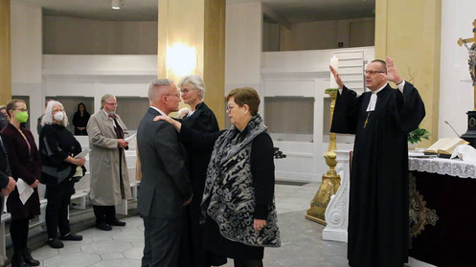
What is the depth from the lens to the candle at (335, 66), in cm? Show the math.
Edge pixels: (334, 55), (334, 88)
Actual size across the view ≈ 34.8 cm
Apparent size = 88 − 55 = 33 px
Focal length ≈ 540 px
Distance from the camera = focal length × actual size / apparent size = 540 × 34.8 / 33 = 569.5 cm
